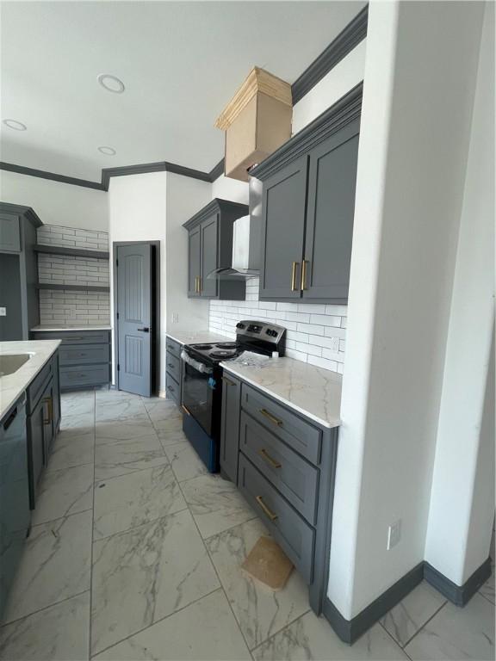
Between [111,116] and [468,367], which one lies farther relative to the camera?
[111,116]

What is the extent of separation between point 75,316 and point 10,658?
3869mm

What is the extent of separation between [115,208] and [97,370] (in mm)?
2275

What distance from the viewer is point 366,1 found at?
1.57 meters

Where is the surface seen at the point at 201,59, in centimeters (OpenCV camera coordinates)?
(-34, -197, 200)

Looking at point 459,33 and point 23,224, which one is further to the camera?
point 23,224

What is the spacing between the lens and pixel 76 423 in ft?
9.61

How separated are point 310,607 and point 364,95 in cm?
213

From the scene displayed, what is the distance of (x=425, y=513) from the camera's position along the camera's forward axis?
1.36 meters

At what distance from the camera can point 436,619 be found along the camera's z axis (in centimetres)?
122

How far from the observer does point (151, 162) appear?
3.52 metres

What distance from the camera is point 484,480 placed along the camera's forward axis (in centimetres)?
127

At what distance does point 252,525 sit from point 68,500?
1249mm

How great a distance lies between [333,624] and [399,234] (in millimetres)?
1615

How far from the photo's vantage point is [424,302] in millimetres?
1142

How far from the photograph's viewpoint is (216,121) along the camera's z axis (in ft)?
8.76

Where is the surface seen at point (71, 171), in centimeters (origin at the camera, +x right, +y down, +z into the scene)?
(-243, -219, 380)

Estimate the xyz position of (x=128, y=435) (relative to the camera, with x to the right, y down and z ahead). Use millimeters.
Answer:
(-1177, 1041, 2717)

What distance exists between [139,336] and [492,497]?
3.62 meters

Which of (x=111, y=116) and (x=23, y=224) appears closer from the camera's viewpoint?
(x=111, y=116)

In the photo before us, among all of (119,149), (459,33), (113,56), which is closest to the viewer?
(459,33)

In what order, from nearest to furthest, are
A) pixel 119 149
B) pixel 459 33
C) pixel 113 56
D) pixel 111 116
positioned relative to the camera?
pixel 459 33
pixel 113 56
pixel 111 116
pixel 119 149

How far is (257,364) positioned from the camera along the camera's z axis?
2023mm
